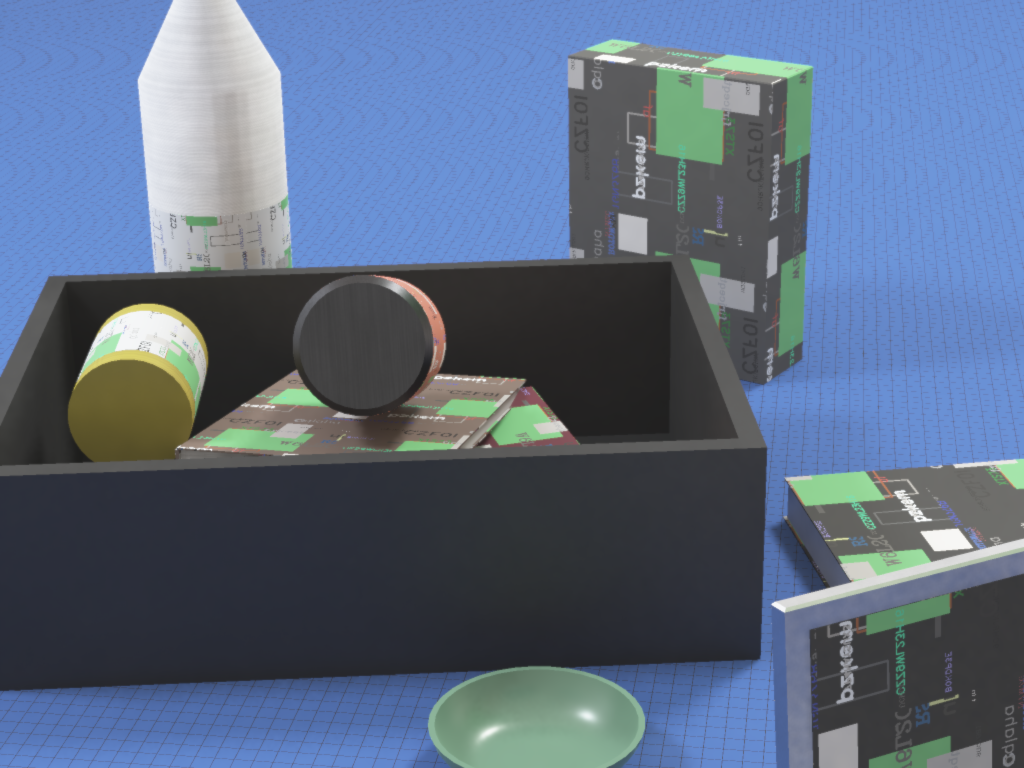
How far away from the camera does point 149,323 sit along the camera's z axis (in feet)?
3.71

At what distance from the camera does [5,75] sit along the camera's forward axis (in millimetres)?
2284

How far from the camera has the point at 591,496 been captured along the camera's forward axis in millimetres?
1021

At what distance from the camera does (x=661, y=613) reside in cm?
104.8

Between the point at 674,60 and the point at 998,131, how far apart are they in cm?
70.6

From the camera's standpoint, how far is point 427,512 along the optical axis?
102.0cm

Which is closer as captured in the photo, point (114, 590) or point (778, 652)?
point (778, 652)

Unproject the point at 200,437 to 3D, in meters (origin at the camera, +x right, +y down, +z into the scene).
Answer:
(-0.167, 0.029, 1.101)

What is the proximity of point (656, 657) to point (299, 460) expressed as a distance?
8.34 inches

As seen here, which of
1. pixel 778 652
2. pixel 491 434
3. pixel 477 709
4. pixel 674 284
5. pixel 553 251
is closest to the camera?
pixel 778 652

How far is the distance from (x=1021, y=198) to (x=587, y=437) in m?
0.65

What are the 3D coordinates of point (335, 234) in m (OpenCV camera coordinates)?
(-0.149, -0.126, 1.733)

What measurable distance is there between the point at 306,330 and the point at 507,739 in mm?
240

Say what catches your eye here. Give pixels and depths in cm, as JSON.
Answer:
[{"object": "box", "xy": [699, 181], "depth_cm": 138.2}]

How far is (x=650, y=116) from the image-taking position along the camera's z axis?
138.8 cm

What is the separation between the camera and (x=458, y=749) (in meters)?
0.97

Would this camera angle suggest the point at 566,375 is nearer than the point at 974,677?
No

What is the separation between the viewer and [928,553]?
3.647 ft
